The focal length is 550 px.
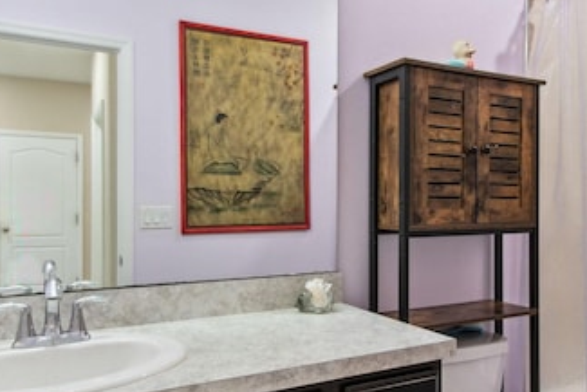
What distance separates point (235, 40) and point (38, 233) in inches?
29.4

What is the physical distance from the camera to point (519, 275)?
211 centimetres

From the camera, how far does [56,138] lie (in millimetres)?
1406

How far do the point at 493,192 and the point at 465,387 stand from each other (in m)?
0.64

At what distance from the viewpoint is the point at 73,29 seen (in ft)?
4.68

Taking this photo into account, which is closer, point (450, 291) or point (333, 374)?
point (333, 374)

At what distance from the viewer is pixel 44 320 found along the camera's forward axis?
134 centimetres

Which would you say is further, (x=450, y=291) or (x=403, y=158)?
(x=450, y=291)

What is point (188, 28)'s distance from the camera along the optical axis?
1559 mm

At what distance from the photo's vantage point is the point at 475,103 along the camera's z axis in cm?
171

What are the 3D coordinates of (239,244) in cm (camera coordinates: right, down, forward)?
(-15, 14, 161)

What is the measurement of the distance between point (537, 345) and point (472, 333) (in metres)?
0.25

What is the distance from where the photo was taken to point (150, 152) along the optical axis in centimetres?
151

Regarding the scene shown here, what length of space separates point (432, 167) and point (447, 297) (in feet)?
1.93

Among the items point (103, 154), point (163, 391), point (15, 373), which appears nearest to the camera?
point (163, 391)

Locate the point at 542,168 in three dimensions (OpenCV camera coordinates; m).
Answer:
(0.98, -0.11, 2.08)

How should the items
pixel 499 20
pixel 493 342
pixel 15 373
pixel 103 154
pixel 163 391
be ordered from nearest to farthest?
1. pixel 163 391
2. pixel 15 373
3. pixel 103 154
4. pixel 493 342
5. pixel 499 20

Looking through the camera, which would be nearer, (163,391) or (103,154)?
(163,391)

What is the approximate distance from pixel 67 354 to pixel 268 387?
49cm

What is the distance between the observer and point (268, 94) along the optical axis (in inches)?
65.2

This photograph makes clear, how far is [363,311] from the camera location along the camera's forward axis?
5.22ft

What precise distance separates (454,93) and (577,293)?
0.93m

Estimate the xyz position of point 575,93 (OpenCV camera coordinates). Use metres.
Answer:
(1.05, -0.38, 1.96)
